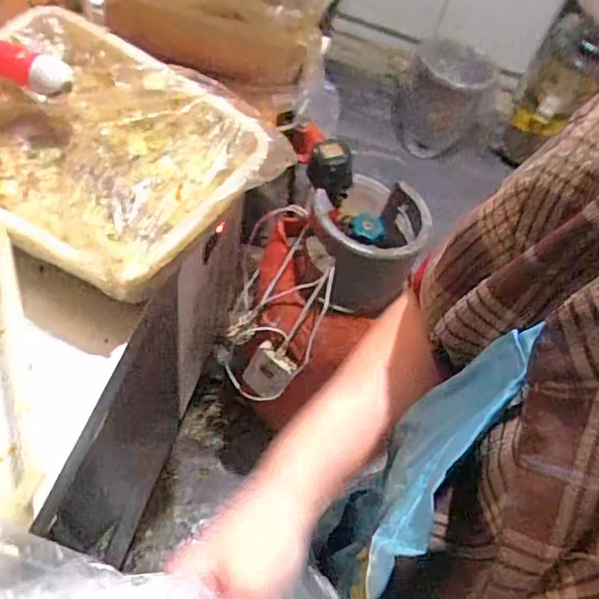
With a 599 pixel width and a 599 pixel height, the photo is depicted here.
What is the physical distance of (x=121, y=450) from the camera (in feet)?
4.004

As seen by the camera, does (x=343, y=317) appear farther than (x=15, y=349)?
Yes

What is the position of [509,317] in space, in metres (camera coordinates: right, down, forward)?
(0.098, 0.009, 0.258)

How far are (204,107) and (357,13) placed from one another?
178.4cm

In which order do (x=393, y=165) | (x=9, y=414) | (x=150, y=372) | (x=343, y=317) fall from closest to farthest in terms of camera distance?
(x=9, y=414), (x=343, y=317), (x=150, y=372), (x=393, y=165)

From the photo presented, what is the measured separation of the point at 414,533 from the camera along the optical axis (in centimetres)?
23.3

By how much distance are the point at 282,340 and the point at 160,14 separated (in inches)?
19.07

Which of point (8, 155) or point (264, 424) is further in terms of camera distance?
point (264, 424)

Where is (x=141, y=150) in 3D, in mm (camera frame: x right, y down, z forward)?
(-155, -144, 578)

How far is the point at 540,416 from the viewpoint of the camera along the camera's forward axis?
183 millimetres

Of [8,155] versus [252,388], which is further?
[252,388]

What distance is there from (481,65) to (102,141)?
1.908 m

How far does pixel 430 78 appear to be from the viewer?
1.840 meters

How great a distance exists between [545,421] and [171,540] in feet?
3.708

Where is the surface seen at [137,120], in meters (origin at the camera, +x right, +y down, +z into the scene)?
(-0.160, -0.175, 0.587)

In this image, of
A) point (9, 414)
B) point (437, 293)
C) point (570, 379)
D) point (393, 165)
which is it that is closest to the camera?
point (570, 379)

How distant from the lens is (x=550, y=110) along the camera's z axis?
1809 millimetres

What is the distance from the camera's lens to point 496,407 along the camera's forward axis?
0.768 feet

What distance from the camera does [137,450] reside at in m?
1.235

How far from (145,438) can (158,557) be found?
0.860ft

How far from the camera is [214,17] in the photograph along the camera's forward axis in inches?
27.10

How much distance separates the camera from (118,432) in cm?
122.9

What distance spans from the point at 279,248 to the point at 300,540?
69.2 centimetres
